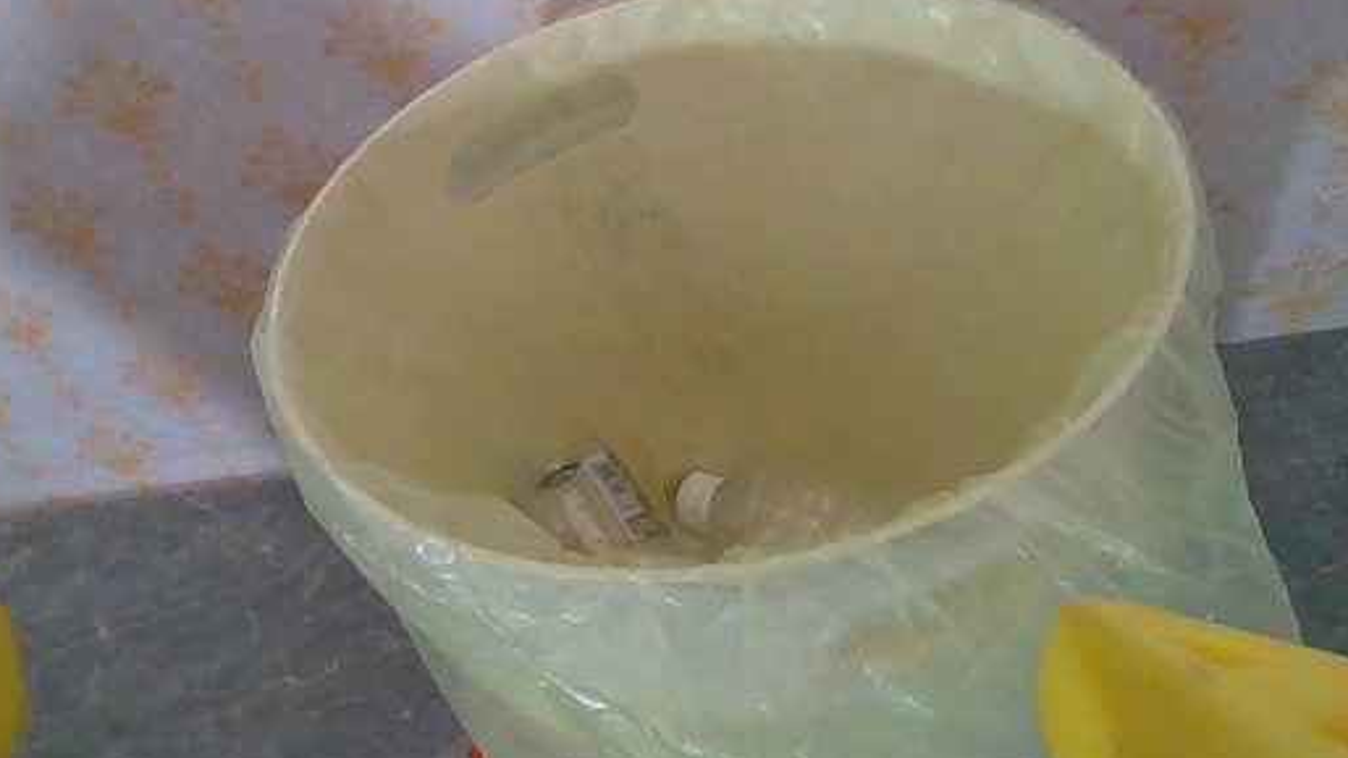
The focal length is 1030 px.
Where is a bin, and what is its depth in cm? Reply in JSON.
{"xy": [727, 11], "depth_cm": 39.8}
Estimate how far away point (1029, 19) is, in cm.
32.3
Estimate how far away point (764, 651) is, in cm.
20.1
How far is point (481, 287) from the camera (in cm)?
43.1
